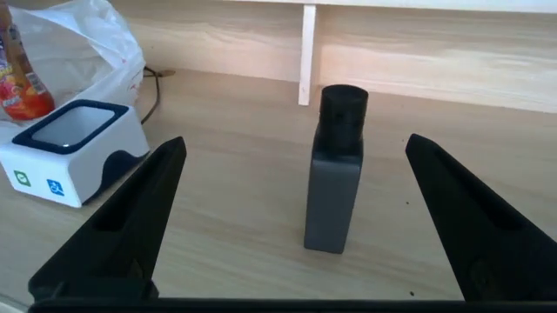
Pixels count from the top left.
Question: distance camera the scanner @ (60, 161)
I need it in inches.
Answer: The distance between the lens and the scanner @ (60, 161) is 10.8 inches.

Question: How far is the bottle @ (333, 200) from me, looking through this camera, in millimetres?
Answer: The bottle @ (333, 200) lies at roughly 207 millimetres from the camera.

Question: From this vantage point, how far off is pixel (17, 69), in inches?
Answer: The estimated depth of pixel (17, 69) from the camera is 17.2 inches.

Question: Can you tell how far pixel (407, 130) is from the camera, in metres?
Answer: Measured from the camera, pixel (407, 130) is 0.415 metres away.

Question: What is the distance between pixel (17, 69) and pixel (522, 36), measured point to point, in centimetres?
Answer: The distance of pixel (17, 69) from pixel (522, 36) is about 74.5 centimetres.

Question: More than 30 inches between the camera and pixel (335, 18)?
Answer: No.

